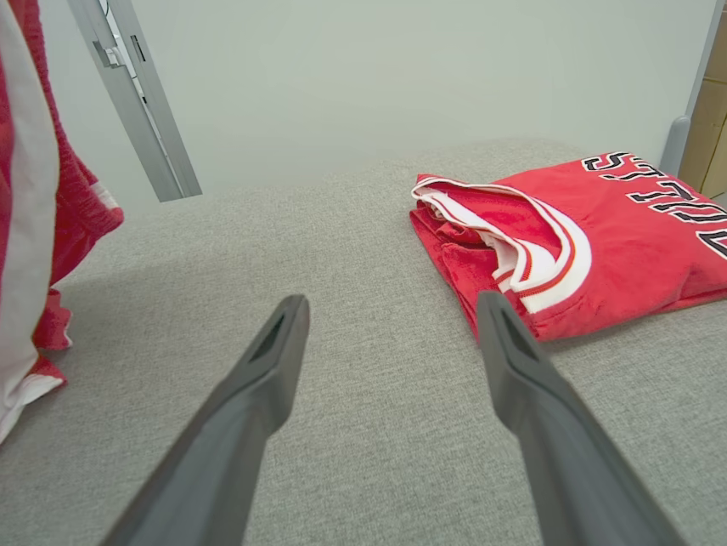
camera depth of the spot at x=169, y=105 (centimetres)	66.0
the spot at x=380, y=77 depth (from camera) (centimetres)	69.0
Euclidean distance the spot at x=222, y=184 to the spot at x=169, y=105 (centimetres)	14.9
